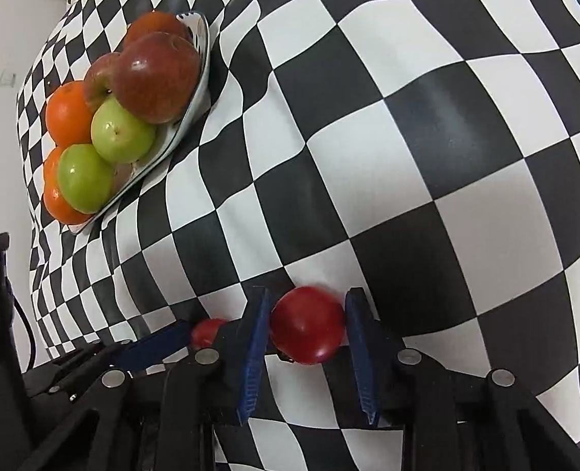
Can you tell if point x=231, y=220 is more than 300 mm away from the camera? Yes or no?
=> No.
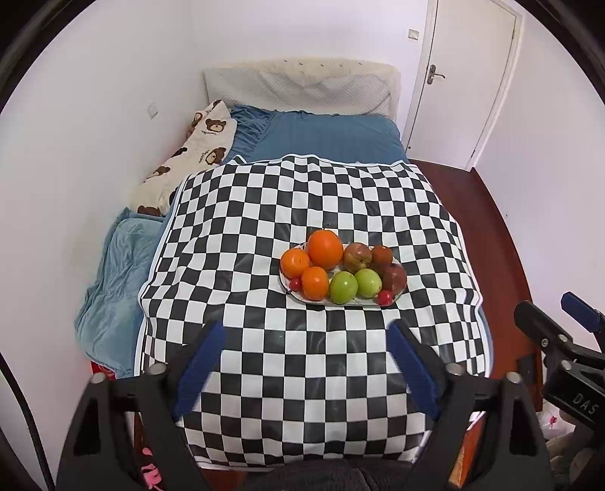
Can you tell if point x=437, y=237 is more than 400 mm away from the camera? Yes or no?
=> Yes.
